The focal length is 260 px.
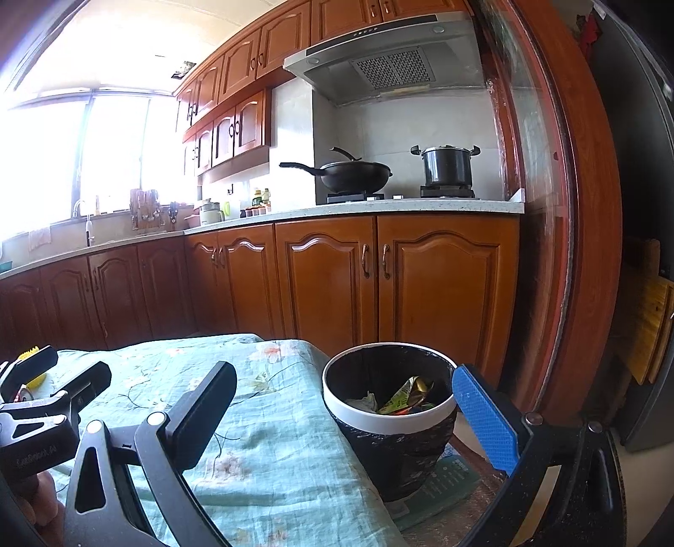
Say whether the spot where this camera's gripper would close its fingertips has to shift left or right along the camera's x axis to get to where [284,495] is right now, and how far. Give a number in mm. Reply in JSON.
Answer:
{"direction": "left", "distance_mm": 55}

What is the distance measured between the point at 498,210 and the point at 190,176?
2.258 meters

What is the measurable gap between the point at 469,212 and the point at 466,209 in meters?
0.027

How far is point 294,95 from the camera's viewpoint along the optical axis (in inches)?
45.82

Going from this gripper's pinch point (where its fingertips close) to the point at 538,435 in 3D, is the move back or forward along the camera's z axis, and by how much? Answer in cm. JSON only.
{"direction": "back", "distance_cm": 7.6}

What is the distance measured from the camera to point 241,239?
116.4cm

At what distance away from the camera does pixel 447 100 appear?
1.003 metres

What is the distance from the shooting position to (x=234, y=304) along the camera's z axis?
1.306 meters

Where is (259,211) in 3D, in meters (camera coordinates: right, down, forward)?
(-0.524, -0.484, 1.535)

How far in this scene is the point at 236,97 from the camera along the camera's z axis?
124.8 centimetres

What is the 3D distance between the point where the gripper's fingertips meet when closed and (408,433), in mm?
200

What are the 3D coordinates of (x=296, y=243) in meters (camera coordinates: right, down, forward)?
(-0.180, -0.175, 0.993)

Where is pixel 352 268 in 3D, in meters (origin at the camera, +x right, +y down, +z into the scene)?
(0.034, -0.068, 0.896)

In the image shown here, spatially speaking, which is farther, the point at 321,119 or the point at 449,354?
the point at 321,119

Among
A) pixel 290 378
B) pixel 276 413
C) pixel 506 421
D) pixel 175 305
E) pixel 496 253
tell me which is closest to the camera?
pixel 506 421

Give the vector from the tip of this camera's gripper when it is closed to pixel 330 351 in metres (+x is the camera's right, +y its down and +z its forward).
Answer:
(-0.050, 0.224, 0.910)

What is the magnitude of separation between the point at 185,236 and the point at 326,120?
1.136 m

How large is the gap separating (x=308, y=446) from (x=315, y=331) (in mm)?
807

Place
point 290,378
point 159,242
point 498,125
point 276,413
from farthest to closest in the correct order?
point 159,242 > point 498,125 > point 290,378 > point 276,413

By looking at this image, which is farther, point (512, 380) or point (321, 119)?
point (321, 119)

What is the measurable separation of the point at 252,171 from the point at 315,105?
2.796ft

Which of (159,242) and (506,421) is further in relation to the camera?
(159,242)

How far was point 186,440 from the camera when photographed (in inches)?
2.55

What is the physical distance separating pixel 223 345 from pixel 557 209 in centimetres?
81.8

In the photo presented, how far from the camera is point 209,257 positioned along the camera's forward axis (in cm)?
134.3

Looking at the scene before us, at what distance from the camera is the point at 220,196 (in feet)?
6.660

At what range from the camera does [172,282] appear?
1426mm
